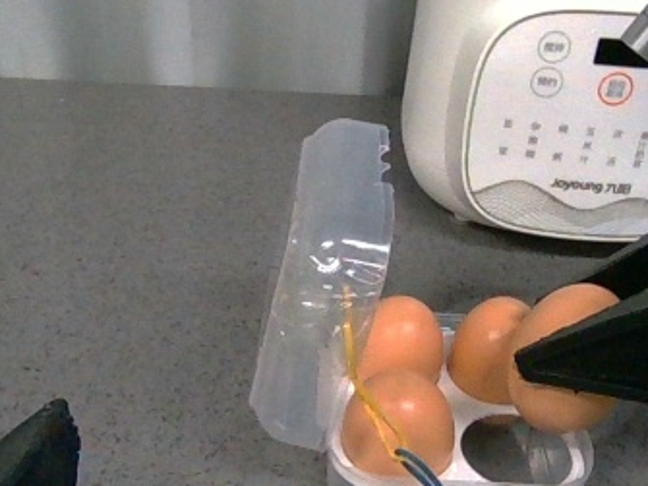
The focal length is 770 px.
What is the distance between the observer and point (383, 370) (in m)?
0.289

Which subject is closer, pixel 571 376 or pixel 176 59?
pixel 571 376

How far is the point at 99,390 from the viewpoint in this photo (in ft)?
1.179

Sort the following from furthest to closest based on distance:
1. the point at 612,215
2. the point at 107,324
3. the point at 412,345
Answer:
the point at 612,215
the point at 107,324
the point at 412,345

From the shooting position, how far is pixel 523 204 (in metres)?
0.455

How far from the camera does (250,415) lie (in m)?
0.349

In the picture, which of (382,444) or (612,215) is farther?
(612,215)

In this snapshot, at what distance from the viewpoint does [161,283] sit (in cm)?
44.1

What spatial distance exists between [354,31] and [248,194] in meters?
0.211

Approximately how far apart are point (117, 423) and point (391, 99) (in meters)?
0.437

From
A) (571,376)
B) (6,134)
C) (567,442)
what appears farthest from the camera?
(6,134)

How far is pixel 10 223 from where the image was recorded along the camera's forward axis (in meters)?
0.493

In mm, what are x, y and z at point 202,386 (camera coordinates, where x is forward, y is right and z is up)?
(365, -58, -68)

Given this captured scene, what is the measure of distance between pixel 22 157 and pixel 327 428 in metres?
0.402

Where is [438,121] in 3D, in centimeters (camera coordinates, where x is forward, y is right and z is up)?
(46.0, 6.8, 7.2)

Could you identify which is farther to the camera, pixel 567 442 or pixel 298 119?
pixel 298 119

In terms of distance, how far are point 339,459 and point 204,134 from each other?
414 millimetres

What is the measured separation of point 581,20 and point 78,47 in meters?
0.459

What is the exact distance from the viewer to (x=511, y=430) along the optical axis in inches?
12.54

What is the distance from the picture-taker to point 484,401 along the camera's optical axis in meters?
0.307

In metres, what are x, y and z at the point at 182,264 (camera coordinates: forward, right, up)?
(0.460, -0.084, -0.013)

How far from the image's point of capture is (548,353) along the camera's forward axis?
0.839 feet

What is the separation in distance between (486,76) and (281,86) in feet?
1.020
